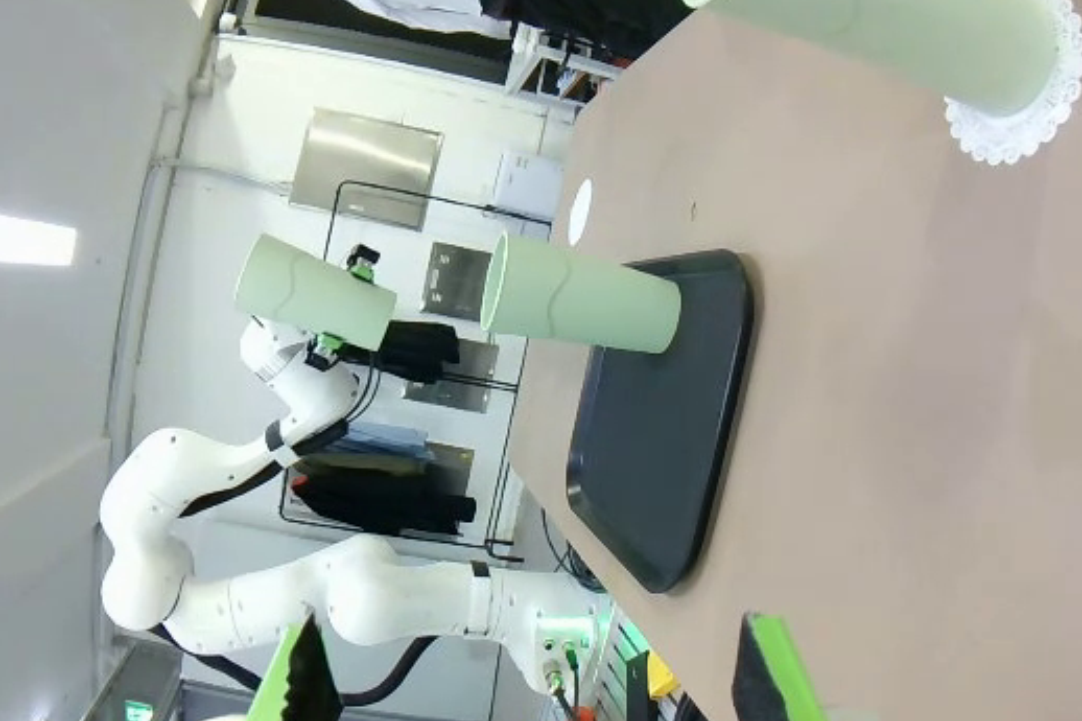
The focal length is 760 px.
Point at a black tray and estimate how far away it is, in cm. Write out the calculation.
Location: (654, 425)
Endpoints: (620, 561), (697, 253)
Size in the image = √((697 − 620)² + (561 − 253)²) = 317 px
Actual size ≈ 26.7 cm
Distance from the camera = focal length × actual size ÷ size in the image = 760 × 26.7 ÷ 317 = 64.0 cm
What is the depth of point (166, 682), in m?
4.16
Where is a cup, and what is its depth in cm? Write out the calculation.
Location: (548, 291)
Endpoints: (575, 341), (589, 257)
Size in the image = √((589 − 575)² + (341 − 257)²) = 85 px
Actual size ≈ 7.1 cm
Distance from the camera = focal length × actual size ÷ size in the image = 760 × 7.1 ÷ 85 = 63.5 cm
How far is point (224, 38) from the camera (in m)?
4.00
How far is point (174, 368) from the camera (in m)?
4.14
